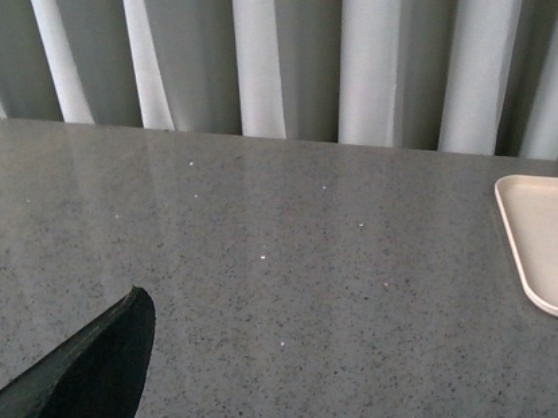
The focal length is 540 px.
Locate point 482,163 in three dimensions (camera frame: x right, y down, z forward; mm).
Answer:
(252, -57, 648)

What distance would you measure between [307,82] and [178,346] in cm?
39.0

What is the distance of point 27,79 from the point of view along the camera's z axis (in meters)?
0.77

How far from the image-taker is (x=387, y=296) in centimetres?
44.8

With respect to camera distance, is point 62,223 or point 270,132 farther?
point 270,132

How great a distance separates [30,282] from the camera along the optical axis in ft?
1.57

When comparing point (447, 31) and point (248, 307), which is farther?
point (447, 31)

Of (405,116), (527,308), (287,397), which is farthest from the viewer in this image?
(405,116)

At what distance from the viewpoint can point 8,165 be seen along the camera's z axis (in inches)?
26.14

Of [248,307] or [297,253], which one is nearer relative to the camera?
[248,307]

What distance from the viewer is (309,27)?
0.64m

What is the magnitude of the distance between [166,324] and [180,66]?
0.37 metres

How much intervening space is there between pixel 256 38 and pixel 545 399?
1.566 feet

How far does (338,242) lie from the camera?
515 millimetres

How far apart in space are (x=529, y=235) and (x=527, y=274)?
0.211ft

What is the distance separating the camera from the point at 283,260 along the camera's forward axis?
49.5 cm

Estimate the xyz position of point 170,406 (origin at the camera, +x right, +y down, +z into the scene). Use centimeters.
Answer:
(-7.2, 13.1, 36.4)

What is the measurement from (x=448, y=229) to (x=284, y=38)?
11.39 inches

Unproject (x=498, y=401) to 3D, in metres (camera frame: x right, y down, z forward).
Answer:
(0.150, 0.131, 0.358)

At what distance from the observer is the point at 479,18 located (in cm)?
56.9

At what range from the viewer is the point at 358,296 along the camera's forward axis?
0.45 m

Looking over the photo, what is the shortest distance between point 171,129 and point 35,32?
0.712 ft

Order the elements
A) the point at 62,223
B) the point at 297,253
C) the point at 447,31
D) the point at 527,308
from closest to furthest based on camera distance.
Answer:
the point at 527,308 → the point at 297,253 → the point at 62,223 → the point at 447,31
